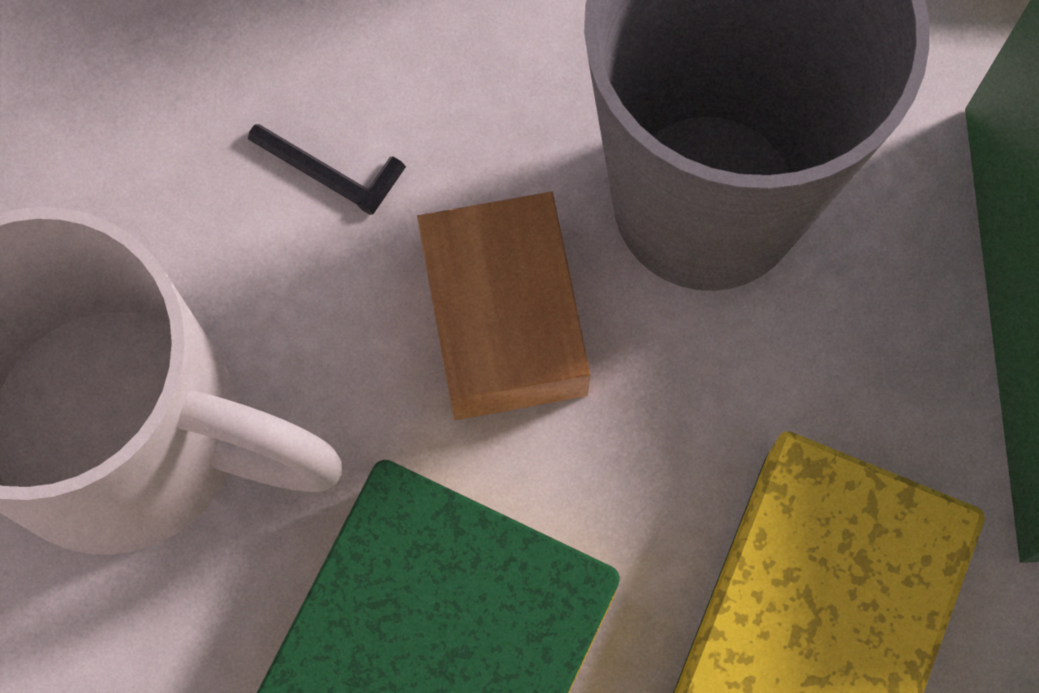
Distance of the cup at (743,120) from the lens? Use mm. Digits only. 501
Is the point at (115,481) farther from the camera than the mug at (108,385)? No
Find the distance between the hex key at (328,173) and the camera. Use mm. Digits only. 498
